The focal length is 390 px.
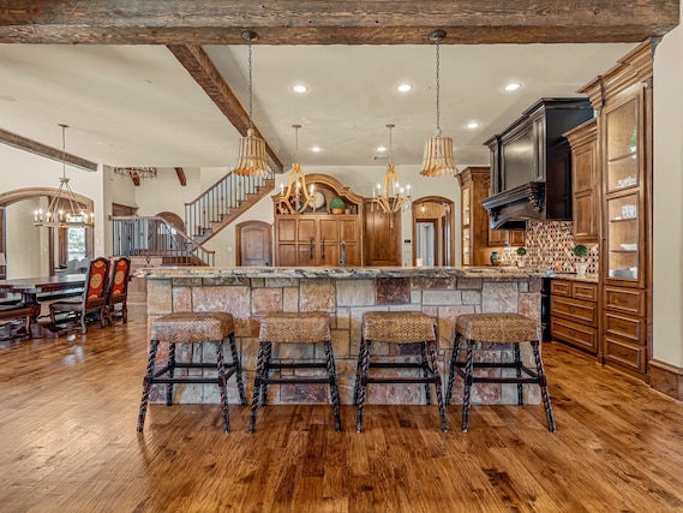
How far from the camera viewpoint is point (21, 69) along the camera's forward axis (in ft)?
13.7

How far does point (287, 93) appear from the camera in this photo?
460 cm

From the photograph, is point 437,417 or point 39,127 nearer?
point 437,417

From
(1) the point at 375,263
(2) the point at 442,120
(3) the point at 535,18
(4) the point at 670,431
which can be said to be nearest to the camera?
(4) the point at 670,431

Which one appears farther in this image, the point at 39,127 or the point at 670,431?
the point at 39,127

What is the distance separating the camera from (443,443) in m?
2.21

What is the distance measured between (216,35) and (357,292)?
7.26 feet

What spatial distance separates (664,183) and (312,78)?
336 centimetres

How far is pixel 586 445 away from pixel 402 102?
4.07 metres

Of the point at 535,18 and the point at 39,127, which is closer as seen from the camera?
the point at 535,18

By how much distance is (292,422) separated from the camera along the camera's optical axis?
2532 mm

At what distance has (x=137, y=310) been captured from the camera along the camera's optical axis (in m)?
7.77

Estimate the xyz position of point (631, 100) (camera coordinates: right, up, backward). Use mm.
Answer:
(2591, 1390, -3359)

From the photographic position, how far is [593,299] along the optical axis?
385 cm

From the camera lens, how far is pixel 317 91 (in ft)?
14.9

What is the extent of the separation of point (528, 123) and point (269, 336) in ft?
15.0

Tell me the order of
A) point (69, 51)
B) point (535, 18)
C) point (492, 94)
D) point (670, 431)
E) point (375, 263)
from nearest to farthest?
point (670, 431), point (535, 18), point (69, 51), point (492, 94), point (375, 263)

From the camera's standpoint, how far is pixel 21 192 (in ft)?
28.0

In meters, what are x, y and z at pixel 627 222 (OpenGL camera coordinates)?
(2.69, 0.32, -3.55)

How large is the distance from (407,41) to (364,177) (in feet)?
17.9

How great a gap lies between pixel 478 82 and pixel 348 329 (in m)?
3.19

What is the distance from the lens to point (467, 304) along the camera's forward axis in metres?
2.77

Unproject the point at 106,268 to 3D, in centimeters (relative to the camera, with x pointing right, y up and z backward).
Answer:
(-337, -17, -572)
